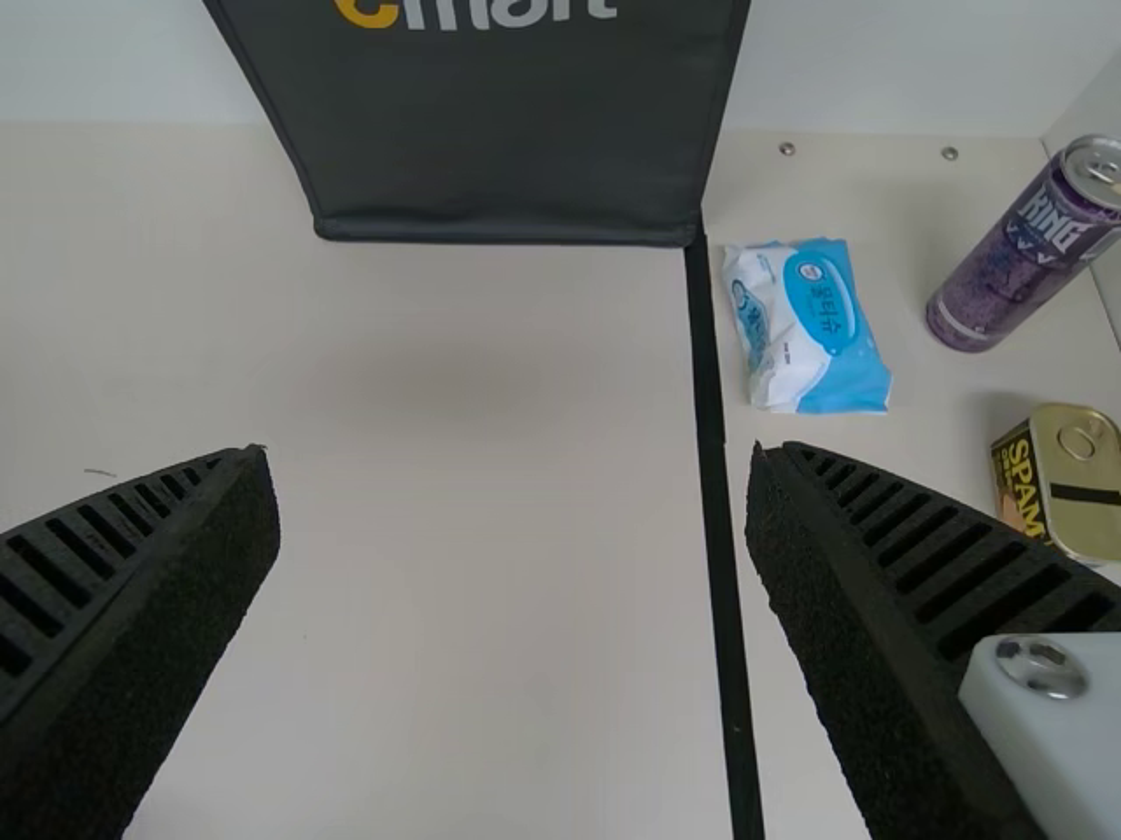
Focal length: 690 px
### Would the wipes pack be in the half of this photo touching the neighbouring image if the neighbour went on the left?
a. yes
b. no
b.

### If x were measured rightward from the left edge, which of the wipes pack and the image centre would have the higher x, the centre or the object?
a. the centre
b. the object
b.

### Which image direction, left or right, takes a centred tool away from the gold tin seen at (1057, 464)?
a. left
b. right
a.

